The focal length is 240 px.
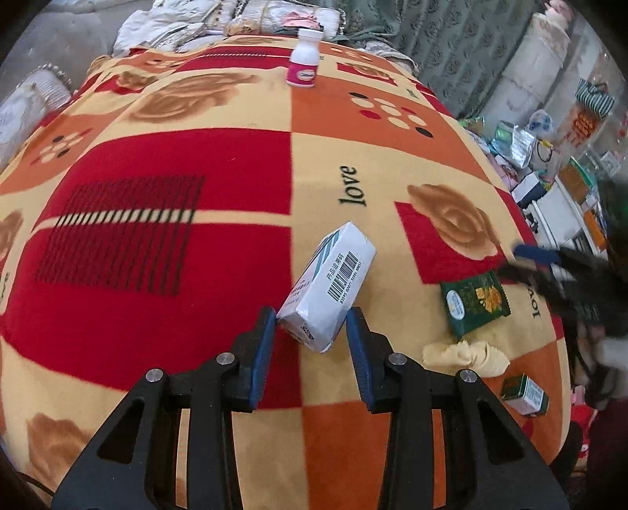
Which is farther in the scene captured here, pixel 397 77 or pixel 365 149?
pixel 397 77

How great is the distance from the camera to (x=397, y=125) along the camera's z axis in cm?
31.8

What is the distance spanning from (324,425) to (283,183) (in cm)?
18.5

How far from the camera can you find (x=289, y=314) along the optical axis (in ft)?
0.352

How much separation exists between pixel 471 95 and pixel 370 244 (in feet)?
8.326

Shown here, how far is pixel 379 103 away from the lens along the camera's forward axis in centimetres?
35.4

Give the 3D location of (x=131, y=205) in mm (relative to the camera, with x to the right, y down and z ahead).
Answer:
(-150, -43, 159)

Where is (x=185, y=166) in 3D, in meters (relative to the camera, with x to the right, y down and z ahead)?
(-0.115, -0.083, 0.191)

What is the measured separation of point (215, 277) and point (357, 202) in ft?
0.443

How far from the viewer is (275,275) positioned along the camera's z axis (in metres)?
0.158

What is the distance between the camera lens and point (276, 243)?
0.559 ft

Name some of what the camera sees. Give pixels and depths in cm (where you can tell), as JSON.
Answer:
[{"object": "crumpled yellow tissue", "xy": [464, 353], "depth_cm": 13.6}, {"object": "small green box", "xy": [524, 394]}, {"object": "barcode", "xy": [343, 277], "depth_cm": 12.0}, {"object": "patterned blanket", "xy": [156, 235], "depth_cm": 15.2}]

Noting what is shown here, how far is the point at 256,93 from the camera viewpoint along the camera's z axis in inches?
11.26

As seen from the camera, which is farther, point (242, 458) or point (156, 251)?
point (156, 251)

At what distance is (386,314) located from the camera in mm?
160

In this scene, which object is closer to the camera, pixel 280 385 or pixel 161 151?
pixel 280 385

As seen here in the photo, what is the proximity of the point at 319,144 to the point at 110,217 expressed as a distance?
0.720ft

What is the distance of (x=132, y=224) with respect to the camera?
0.494 ft
